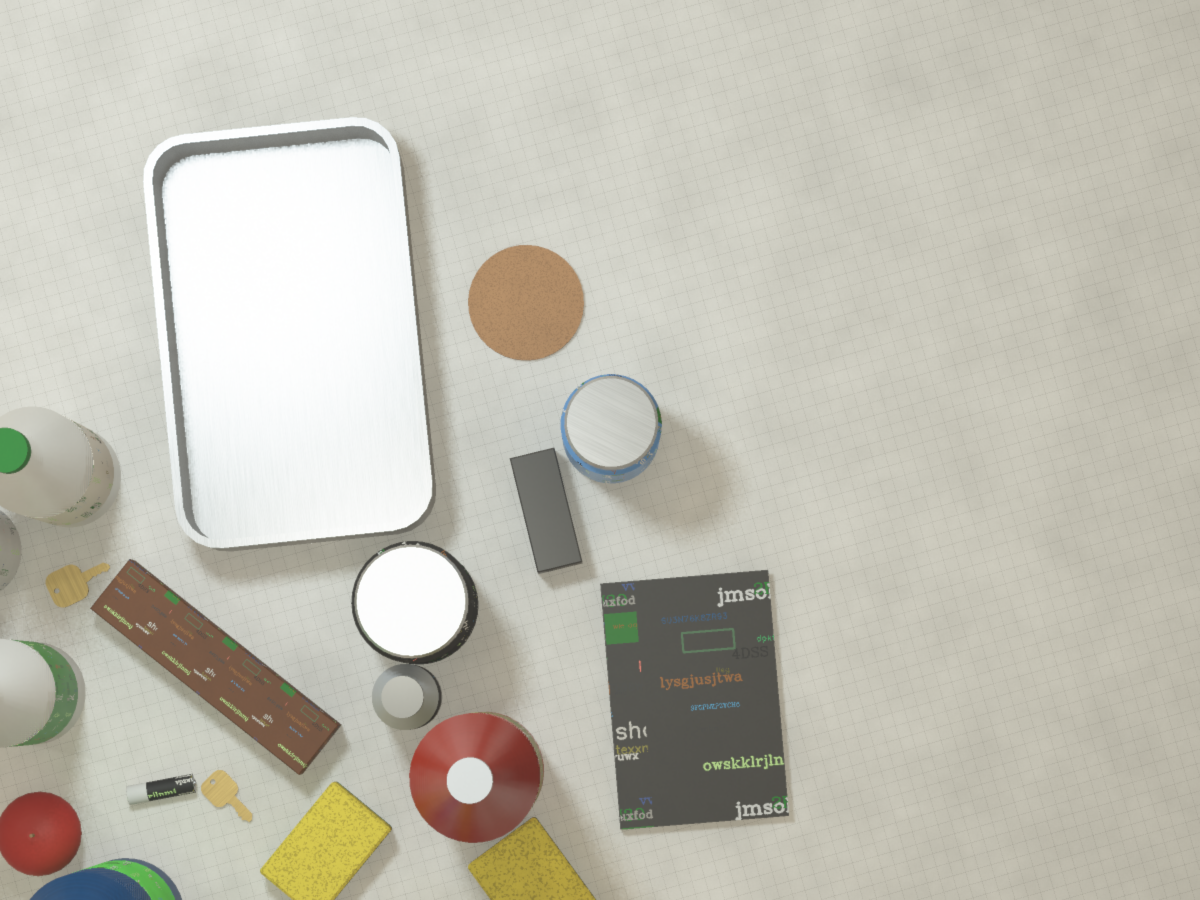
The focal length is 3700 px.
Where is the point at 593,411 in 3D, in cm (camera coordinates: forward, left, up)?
(263.2, 0.5, 2.7)

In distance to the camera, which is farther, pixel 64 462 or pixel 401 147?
pixel 401 147

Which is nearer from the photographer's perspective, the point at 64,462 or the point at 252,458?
the point at 64,462

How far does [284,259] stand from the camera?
2.767 metres

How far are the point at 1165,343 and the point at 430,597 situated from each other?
59.0 centimetres

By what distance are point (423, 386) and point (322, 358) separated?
92 millimetres

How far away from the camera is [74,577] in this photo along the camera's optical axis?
275.2 cm

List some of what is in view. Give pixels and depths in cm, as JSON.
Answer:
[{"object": "sponge", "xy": [326, 846], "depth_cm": 271.3}, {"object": "block", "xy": [546, 510], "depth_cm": 272.6}]

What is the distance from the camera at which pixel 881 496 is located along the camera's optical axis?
2758 millimetres

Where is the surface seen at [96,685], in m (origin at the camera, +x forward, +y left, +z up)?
(2.749, 0.374, -0.175)

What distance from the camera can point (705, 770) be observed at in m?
2.735

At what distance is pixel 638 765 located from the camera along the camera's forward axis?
2736 millimetres

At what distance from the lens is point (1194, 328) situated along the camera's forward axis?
2.766 metres

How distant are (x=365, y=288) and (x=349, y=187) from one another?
0.253 feet

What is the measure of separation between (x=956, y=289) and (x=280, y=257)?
1.662 ft

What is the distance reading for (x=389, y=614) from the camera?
8.615 ft

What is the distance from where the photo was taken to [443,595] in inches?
103.42
